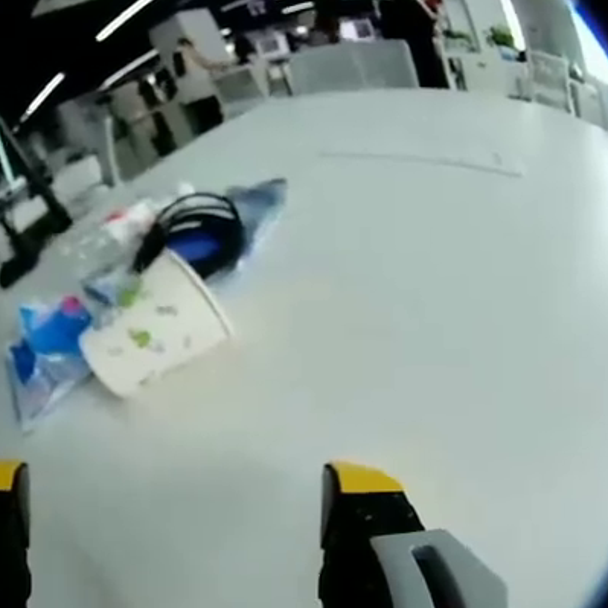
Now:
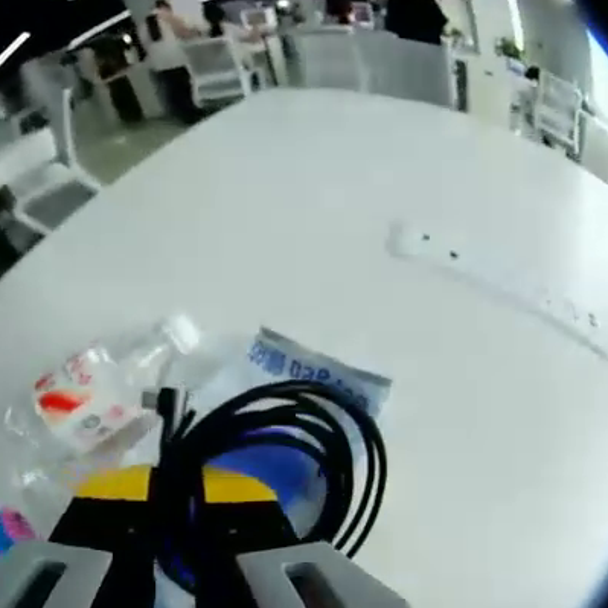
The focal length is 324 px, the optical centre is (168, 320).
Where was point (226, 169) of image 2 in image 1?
[225, 147]
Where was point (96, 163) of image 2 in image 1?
hidden
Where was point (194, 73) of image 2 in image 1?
[223, 102]
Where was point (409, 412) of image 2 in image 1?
[321, 203]
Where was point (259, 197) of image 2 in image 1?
[243, 153]
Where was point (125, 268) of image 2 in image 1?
[157, 198]
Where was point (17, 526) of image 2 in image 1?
[73, 305]
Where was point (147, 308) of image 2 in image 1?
hidden
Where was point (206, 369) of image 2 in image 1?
hidden
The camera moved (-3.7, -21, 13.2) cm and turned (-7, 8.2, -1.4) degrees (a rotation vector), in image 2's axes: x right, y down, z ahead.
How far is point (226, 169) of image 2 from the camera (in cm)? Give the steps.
Same point in image 1: (225, 147)
Lens distortion: too large to triangulate
Estimated depth ≈ 42.3 cm
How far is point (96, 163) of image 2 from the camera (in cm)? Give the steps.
Same point in image 1: hidden, so can't triangulate
Estimated depth ≈ 291.8 cm
